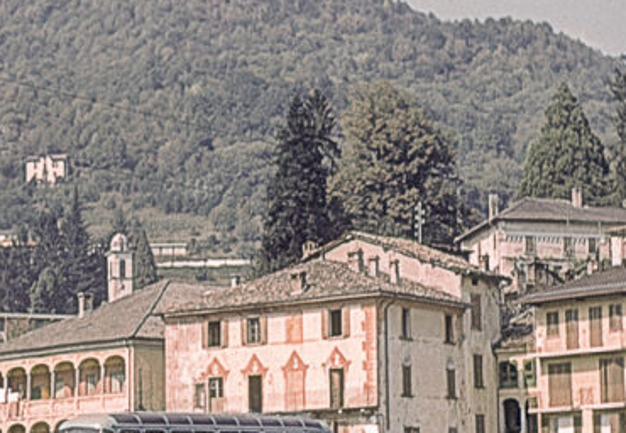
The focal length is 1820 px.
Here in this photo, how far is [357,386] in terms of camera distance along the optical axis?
7852 cm

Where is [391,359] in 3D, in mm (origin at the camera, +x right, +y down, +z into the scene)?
(3418, 6213, 78847)

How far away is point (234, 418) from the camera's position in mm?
56959

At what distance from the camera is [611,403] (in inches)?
3089

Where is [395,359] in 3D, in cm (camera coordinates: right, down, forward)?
(357, 623, 7903)

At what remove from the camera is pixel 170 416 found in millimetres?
54903

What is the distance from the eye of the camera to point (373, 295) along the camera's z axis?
257 ft

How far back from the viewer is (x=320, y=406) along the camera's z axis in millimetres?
79529

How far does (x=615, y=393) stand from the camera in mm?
78716

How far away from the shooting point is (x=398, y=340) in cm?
7931

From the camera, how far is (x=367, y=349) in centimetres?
7859
